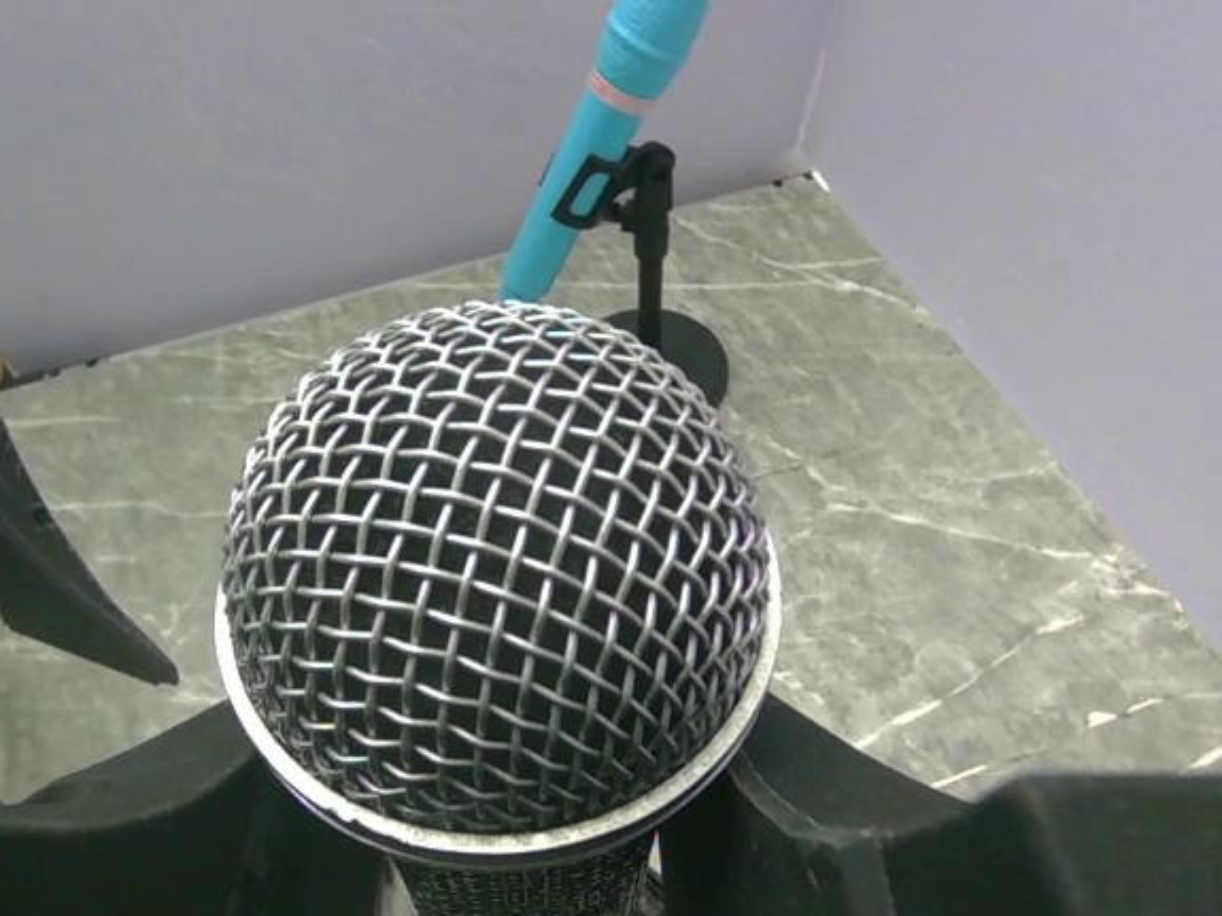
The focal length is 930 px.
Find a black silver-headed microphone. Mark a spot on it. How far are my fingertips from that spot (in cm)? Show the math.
Where the fingertips would meet: pixel (522, 622), depth ≈ 14.9 cm
Black silver-headed microphone: pixel (500, 594), depth ≈ 7.2 cm
Forward = object depth − fingertip depth = 7.2 − 14.9 = -7.7 cm
Right of the fingertips ≈ 0.1 cm
Down from the fingertips ≈ -1.2 cm
Straight-line distance = √(forward² + right² + down²) = √((-7.7)² + 0.1² + (-1.2)²) = 7.8 cm
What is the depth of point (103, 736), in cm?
53.3
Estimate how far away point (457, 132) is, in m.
0.71
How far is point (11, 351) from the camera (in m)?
0.73
